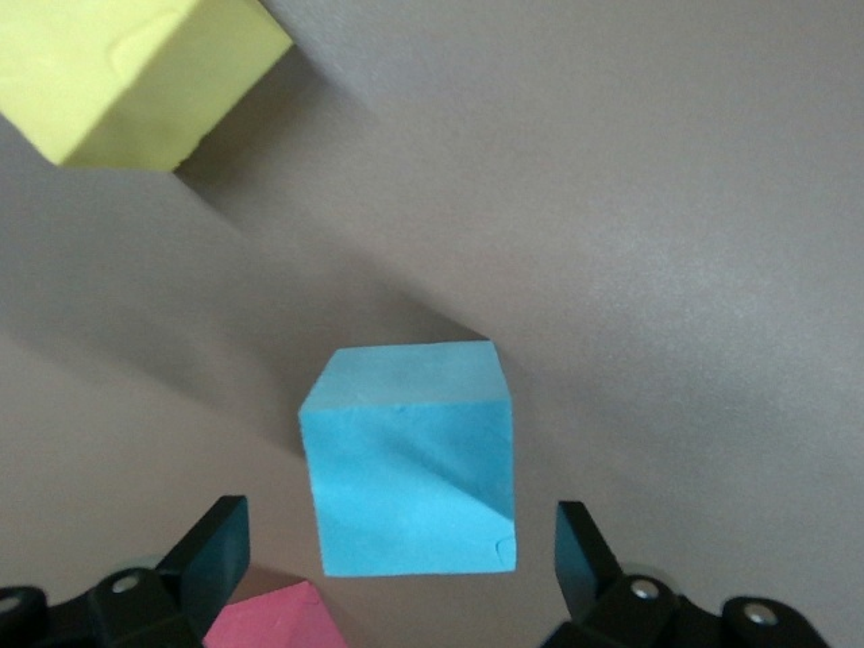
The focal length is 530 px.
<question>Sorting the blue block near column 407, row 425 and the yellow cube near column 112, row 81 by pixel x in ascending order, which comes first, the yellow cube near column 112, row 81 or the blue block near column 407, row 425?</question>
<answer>the yellow cube</answer>
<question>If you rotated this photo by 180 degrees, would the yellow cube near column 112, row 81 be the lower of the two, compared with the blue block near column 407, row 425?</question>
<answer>yes</answer>
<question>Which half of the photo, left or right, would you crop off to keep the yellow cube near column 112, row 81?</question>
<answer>right</answer>
